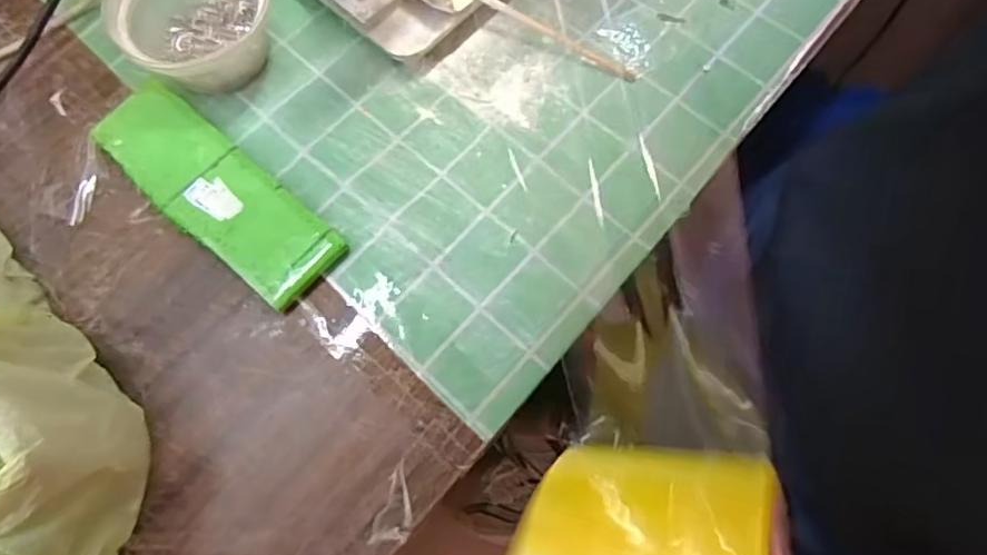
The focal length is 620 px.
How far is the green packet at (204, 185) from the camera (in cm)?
38.5
